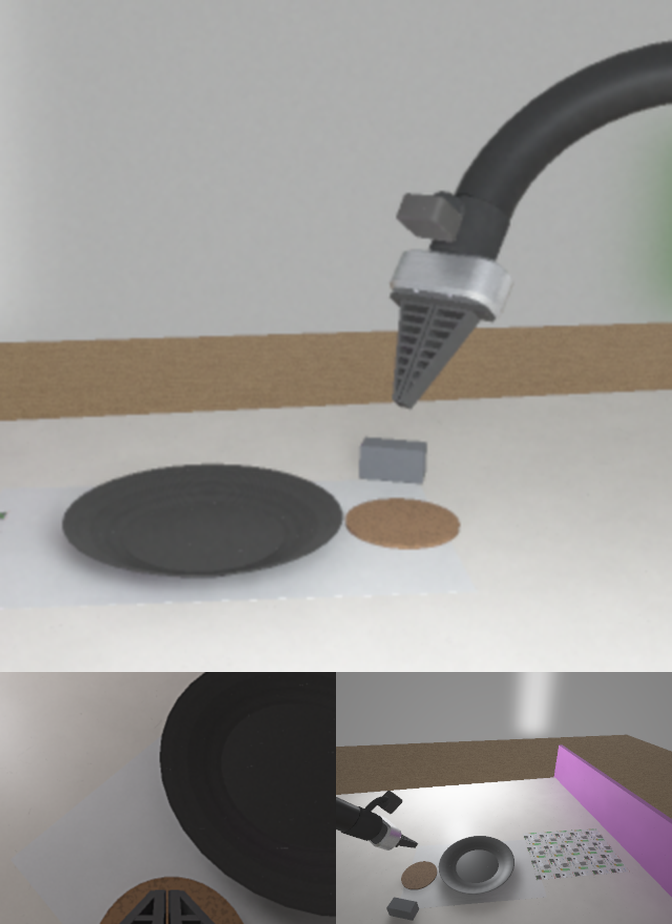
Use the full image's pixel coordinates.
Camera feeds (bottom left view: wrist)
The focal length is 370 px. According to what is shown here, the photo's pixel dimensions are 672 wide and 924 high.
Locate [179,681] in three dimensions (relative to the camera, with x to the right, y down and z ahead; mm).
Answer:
(11, -110, 337)

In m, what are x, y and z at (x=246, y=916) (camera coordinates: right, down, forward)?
(0.051, 0.076, 0.245)

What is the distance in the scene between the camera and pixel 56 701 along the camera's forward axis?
1.078ft

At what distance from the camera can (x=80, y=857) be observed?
0.264 meters

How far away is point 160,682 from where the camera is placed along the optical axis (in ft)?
1.106

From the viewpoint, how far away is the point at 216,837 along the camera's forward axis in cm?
25.1

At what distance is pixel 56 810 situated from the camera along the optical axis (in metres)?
0.280

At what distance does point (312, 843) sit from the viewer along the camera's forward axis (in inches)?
10.31

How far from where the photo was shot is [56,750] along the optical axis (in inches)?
12.00

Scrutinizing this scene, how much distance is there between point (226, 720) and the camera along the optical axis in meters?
0.307

